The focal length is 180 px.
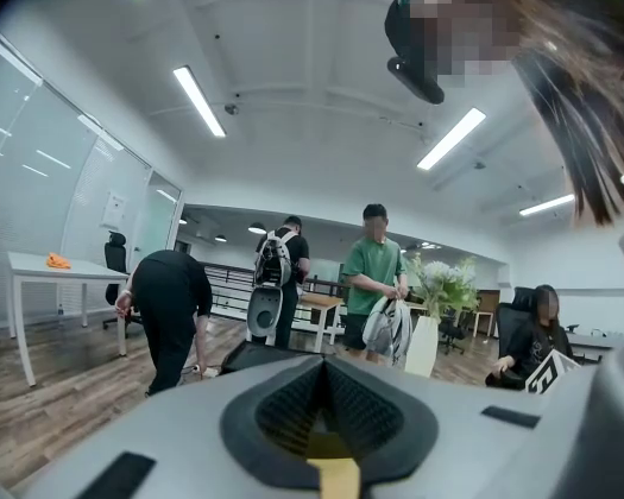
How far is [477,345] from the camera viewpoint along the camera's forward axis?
102.79 inches

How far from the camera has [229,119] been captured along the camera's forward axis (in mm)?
2592

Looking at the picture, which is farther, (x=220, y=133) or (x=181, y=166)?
(x=181, y=166)

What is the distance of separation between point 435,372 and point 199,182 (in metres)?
4.856

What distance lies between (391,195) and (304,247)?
94.14 inches

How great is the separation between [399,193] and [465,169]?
1217 mm

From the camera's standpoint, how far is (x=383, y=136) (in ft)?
8.558

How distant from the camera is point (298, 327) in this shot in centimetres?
288.1

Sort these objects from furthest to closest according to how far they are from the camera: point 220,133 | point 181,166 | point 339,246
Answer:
1. point 339,246
2. point 181,166
3. point 220,133

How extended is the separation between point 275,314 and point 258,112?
3008mm

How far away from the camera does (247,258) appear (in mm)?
4993

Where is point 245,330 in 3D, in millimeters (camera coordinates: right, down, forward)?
(-970, 1152, 2336)

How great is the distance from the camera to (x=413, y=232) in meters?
3.049

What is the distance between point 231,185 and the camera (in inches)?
122.17

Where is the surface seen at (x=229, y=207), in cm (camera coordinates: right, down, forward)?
(-144.8, -76.7, 304.9)

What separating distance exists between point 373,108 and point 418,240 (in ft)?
7.778

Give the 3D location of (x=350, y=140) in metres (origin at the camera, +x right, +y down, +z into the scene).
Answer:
(0.636, -1.903, 2.886)

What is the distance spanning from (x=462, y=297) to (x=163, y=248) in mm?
3733

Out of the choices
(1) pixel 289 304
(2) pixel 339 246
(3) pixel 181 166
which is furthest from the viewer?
(2) pixel 339 246

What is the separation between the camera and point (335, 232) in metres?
4.910

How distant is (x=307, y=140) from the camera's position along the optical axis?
9.976ft

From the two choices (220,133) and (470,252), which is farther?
(470,252)
